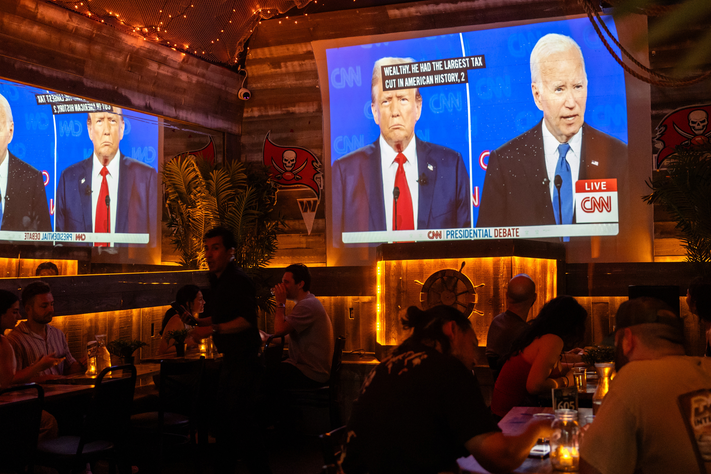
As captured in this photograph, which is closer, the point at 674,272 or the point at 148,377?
the point at 148,377

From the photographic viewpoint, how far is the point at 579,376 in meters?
4.08

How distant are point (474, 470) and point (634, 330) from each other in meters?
0.69

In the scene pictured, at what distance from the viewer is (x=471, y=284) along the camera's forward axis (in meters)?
7.29

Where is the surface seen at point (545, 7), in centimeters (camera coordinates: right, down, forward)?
(214, -259, 795)

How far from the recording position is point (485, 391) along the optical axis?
21.5ft

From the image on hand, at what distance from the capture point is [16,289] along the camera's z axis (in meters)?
5.63

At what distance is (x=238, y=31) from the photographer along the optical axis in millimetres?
7278

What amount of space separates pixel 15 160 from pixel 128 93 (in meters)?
1.54

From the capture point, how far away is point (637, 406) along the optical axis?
2.02 m

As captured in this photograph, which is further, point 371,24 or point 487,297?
point 371,24

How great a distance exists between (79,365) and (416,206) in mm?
4610

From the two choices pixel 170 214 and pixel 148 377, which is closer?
pixel 148 377

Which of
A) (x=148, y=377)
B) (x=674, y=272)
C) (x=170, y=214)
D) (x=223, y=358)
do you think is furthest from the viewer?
(x=170, y=214)

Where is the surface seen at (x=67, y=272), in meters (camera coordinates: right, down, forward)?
(-2.89, 0.36, 7.21)

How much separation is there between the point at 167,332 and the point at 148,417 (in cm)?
107

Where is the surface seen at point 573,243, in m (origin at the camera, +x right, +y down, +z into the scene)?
(2.47, 0.08, 8.01)

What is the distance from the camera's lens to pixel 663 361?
2.06 metres

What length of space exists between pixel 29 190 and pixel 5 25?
1550mm

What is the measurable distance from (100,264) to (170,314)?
1.78 meters

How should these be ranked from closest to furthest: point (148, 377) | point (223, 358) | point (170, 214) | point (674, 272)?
point (223, 358), point (148, 377), point (674, 272), point (170, 214)

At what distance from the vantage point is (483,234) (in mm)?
8399

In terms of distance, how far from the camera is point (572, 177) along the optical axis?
799 cm
